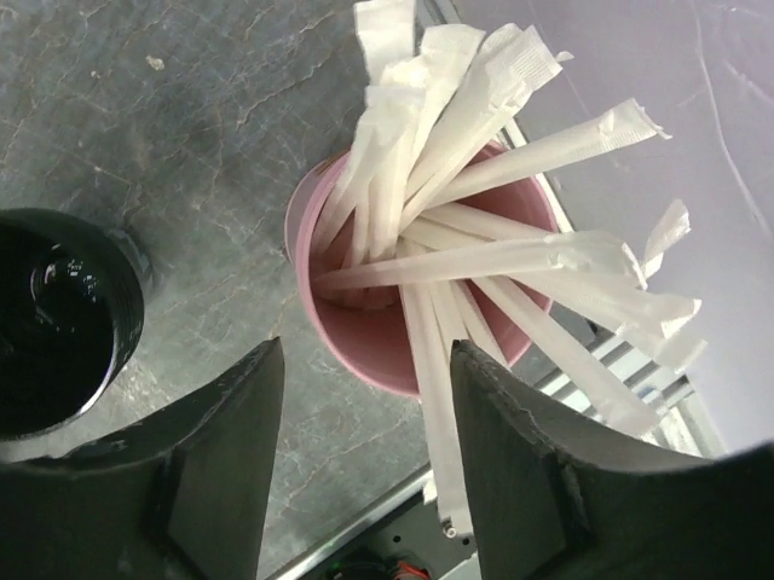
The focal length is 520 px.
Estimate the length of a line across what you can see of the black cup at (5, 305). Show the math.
Actual span ≈ 8.9 cm
Edge pixels: (5, 210), (5, 440)
Span in pixels = 440 - 210 = 230 px
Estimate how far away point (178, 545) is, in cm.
7.2
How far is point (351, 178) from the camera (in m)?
0.180
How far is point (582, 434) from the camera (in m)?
0.081
